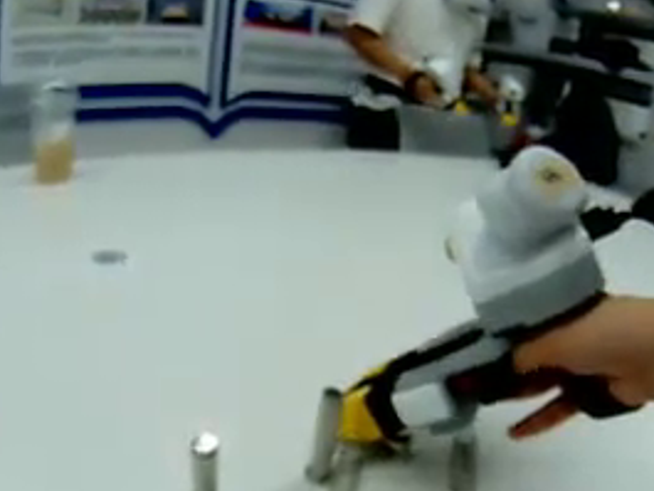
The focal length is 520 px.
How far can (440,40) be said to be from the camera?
159.3 cm

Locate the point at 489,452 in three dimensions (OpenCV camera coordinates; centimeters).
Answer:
(10.8, 13.1, 30.8)

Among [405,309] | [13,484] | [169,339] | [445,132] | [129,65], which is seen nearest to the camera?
[13,484]

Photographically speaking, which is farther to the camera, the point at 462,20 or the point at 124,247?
the point at 462,20

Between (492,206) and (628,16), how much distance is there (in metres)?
3.977

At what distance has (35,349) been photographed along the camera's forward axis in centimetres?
34.9

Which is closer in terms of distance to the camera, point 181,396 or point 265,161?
point 181,396

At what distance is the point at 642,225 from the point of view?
1165 millimetres

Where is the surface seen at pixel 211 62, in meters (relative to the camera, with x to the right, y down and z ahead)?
(-0.513, -0.846, 2.256)

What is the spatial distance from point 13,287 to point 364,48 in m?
1.357

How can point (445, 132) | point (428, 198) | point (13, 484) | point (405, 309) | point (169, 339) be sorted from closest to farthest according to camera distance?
point (13, 484) → point (169, 339) → point (405, 309) → point (428, 198) → point (445, 132)

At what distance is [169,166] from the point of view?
0.984 m

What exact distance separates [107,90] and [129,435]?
2085 millimetres

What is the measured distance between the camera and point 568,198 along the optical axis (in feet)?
0.698

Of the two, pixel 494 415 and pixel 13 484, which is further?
pixel 494 415

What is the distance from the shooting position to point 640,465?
303mm

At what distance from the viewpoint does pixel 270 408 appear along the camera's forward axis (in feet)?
1.072

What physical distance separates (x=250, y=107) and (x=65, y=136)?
5.633ft

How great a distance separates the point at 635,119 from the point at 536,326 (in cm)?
377.8

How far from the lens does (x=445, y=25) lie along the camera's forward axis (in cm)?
157.6

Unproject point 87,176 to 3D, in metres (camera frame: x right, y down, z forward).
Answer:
(-0.428, -0.134, 0.873)

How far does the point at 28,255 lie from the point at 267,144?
2.140 meters

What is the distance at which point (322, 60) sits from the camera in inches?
101.27
